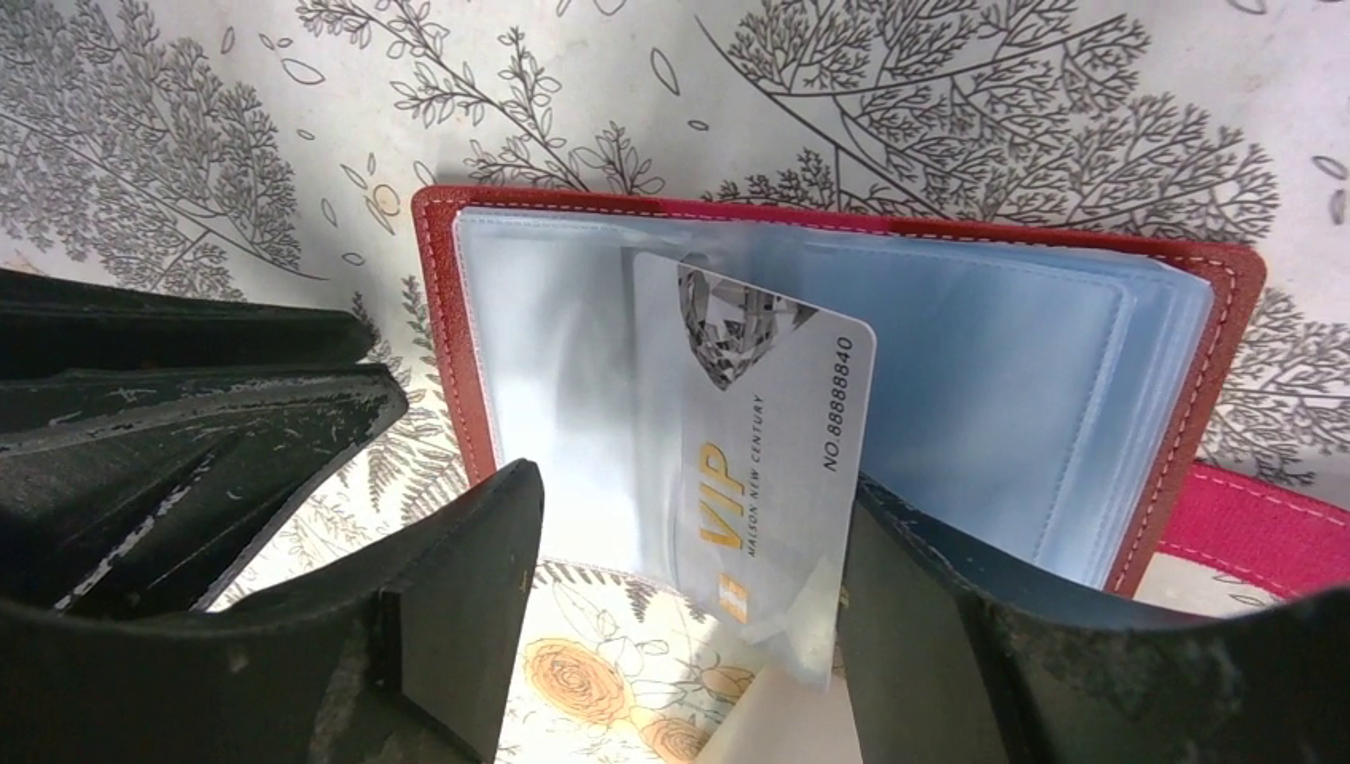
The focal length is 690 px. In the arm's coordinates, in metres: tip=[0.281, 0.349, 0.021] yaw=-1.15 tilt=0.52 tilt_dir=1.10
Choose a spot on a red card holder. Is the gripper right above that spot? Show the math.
Red card holder: at (1225, 263)
Where the gripper would land: (677, 474)
Gap right in the picture: about 0.090 m
Gap up in the picture: about 0.052 m
Picture right, in the arm's axes = (cos(yaw), sin(yaw)) = (cos(-1.15), sin(-1.15)) = (0.408, -0.913)
Picture up, in the arm's axes = (-sin(yaw), cos(yaw)) = (0.913, 0.408)
Move = gap right * picture right + gap up * picture up = 0.090 * (0.408, -0.913) + 0.052 * (0.913, 0.408) = (0.084, -0.061) m
Goal = tip + move = (0.281, 0.349) + (0.084, -0.061) = (0.365, 0.288) m
Distance to move = sqrt(0.084^2 + (-0.061)^2) = 0.104 m
Lined up (within 0.02 m)? 0.104 >= 0.02, so no
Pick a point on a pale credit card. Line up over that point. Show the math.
Pale credit card: at (771, 357)
Where the gripper would land: (677, 474)
Gap right in the picture: about 0.022 m
Gap up in the picture: about 0.036 m
Picture right, in the arm's axes = (cos(yaw), sin(yaw)) = (cos(-1.15), sin(-1.15)) = (0.408, -0.913)
Picture up, in the arm's axes = (-sin(yaw), cos(yaw)) = (0.913, 0.408)
Move = gap right * picture right + gap up * picture up = 0.022 * (0.408, -0.913) + 0.036 * (0.913, 0.408) = (0.042, -0.005) m
Goal = tip + move = (0.281, 0.349) + (0.042, -0.005) = (0.323, 0.344) m
Distance to move = sqrt(0.042^2 + (-0.005)^2) = 0.042 m
Lined up before moving (within 0.02 m)? 0.042 >= 0.02, so no
